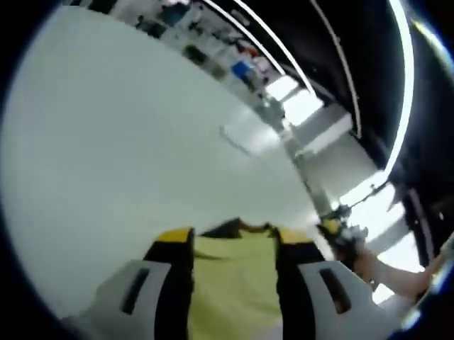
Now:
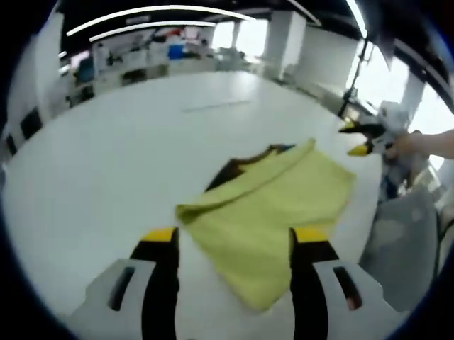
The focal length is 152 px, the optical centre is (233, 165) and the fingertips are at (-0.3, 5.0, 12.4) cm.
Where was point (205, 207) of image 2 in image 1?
[199, 254]
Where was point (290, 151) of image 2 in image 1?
[276, 240]
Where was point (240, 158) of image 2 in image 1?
[243, 221]
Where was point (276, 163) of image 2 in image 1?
[263, 243]
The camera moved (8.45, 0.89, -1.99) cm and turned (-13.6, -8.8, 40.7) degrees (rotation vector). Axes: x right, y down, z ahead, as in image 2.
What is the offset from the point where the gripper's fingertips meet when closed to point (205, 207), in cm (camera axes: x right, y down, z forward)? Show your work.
In image 1: (199, 254)
Lens distortion: noticeable, but triangulation still works here
Corrected for the turn = (199, 254) rotated by (13.6, 8.8, -40.7) degrees = (271, 207)
Shift in x = 271 - 205 = 66 px
Pixels from centre = 271 - 233 = 38 px
Depth = (focal length × move right - pixels from centre × move ahead) / shift = (152 × 8.45 - 38 × (-1.99)) / 66 = (1284.4 - (-75.62)) / 66 = 1360.02 / 66 = 20.6 cm
Right of the camera ≈ -3.9 cm
Down from the camera ≈ 6.0 cm
From the fingertips = (right, down, depth) - fingertips = (-3.9, 6.0, 20.6) - (-0.3, 5.0, 12.4) = (-3.6, 1.0, 8.2) cm
Between the fingers? no
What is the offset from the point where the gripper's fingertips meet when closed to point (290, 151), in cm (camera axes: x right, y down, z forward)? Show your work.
In image 1: (276, 240)
Lens distortion: too large to triangulate
Depth ≈ 33.9 cm
Right of the camera ≈ 13.6 cm
Down from the camera ≈ -3.2 cm
From the fingertips = (right, down, depth) - fingertips = (13.6, -3.2, 33.9) - (-0.3, 5.0, 12.4) = (13.9, -8.2, 21.5) cm
Between the fingers? no
